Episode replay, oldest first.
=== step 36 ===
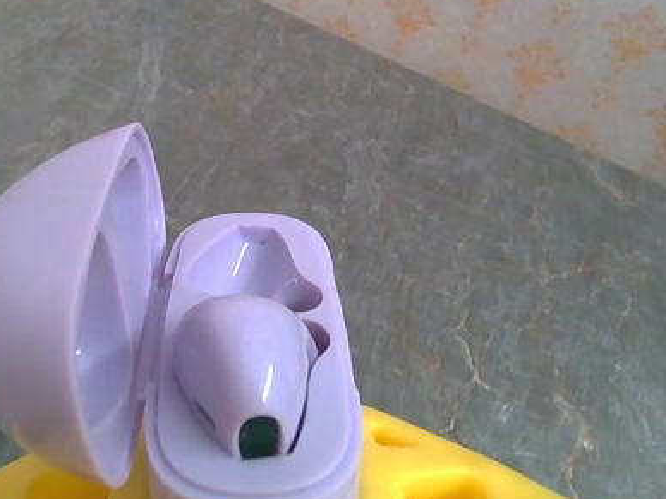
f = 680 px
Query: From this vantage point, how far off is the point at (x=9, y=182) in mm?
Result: about 432 mm
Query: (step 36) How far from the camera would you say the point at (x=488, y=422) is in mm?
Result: about 395 mm
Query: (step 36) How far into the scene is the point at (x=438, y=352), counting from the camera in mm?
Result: about 423 mm
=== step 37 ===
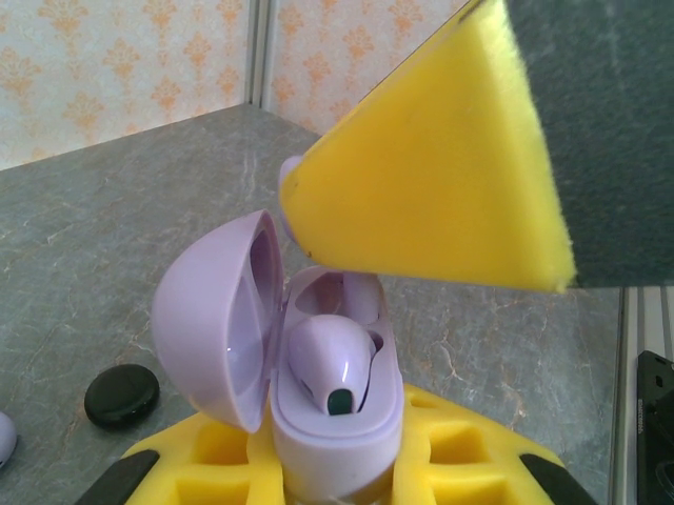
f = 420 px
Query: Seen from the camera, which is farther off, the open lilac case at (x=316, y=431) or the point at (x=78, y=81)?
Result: the point at (x=78, y=81)
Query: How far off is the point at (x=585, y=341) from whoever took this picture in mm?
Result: about 459 mm
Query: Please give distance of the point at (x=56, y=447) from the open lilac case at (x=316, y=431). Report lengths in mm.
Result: about 307 mm
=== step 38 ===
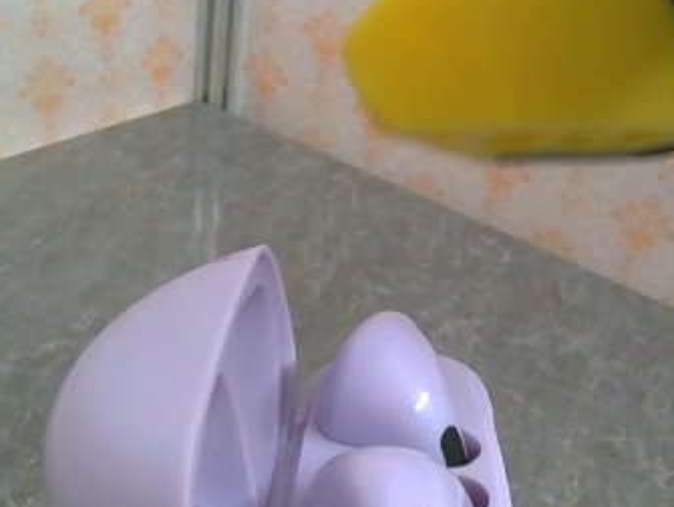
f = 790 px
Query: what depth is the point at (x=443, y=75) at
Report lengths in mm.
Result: about 110 mm
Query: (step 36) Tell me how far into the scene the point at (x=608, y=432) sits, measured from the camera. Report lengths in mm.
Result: about 413 mm
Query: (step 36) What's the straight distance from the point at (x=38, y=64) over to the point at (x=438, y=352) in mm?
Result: about 403 mm
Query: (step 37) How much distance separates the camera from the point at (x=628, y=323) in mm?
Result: about 497 mm
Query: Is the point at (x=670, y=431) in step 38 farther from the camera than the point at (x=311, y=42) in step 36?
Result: no
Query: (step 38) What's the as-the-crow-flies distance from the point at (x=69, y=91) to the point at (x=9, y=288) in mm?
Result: about 282 mm
